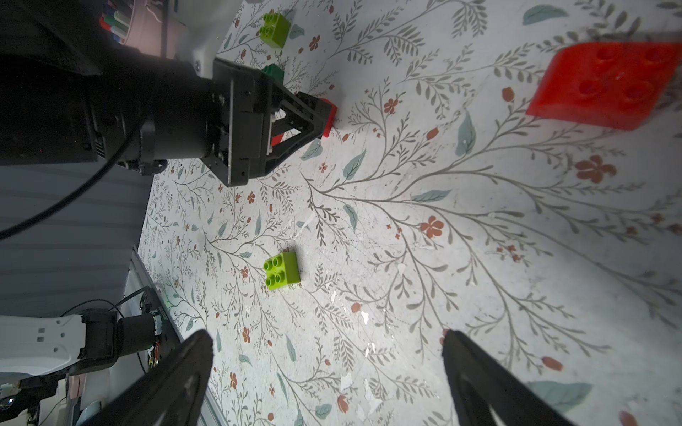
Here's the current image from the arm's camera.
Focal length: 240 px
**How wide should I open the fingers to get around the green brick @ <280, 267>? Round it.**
It's about 4 cm across.

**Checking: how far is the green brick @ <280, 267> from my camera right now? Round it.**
26 cm from the camera.

